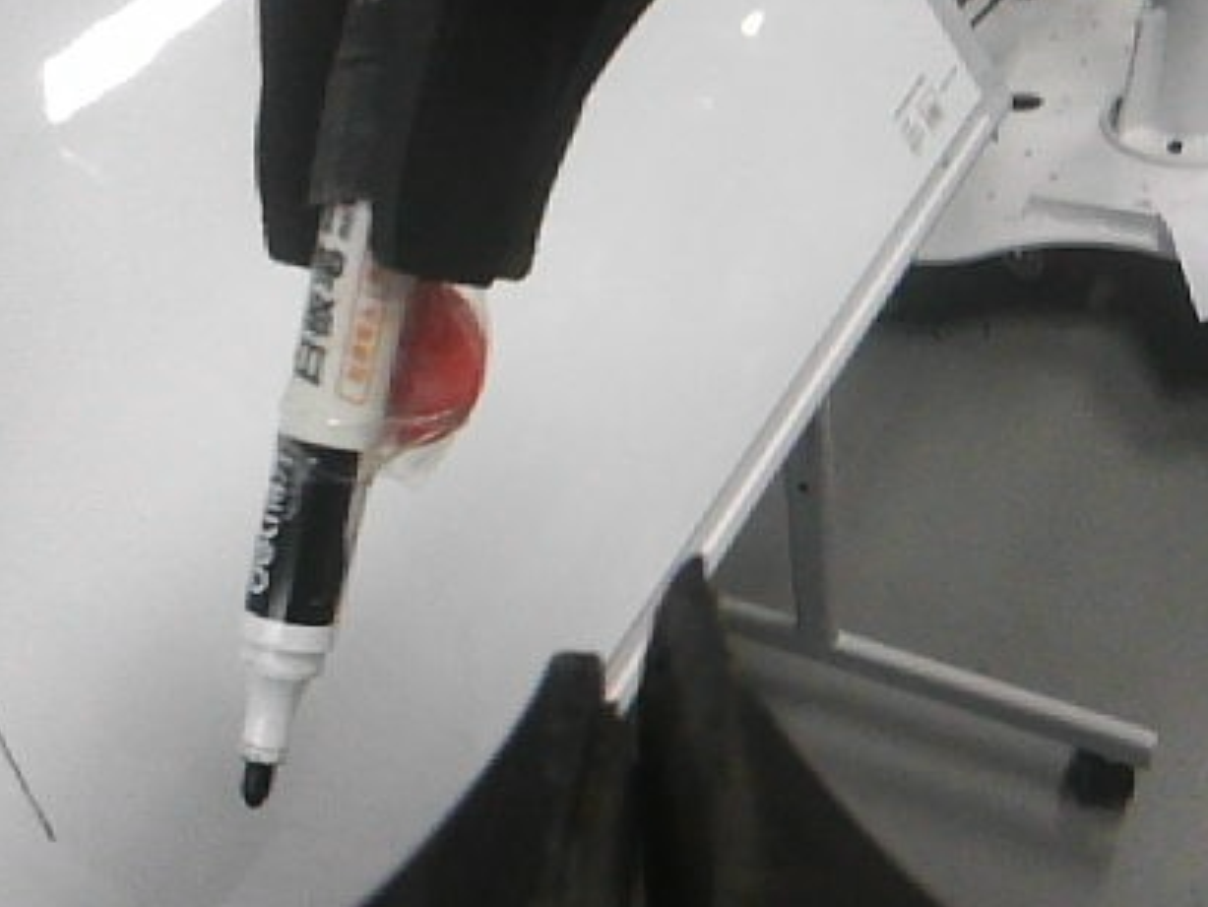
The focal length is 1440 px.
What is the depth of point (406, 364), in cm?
21.9
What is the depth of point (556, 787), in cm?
9.9
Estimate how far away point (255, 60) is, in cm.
46.3
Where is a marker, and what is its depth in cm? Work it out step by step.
Pixel: (335, 406)
Endpoints: (267, 495), (360, 513)
Apparent span = √((360 − 267)² + (513 − 495)²) = 95 px
Physical span ≈ 1.4 cm
Distance = focal length × physical span ÷ apparent span = 1440 × 1.4 ÷ 95 = 21.2 cm
